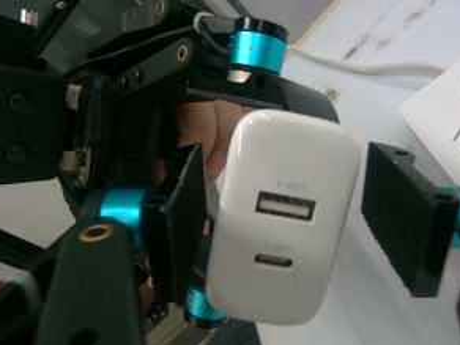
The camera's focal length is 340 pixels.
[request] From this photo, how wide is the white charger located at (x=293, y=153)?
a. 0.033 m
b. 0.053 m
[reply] a.
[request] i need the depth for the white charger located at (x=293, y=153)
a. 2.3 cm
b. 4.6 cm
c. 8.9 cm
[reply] c.
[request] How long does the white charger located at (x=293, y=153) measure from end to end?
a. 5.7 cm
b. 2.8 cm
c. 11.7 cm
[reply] a.
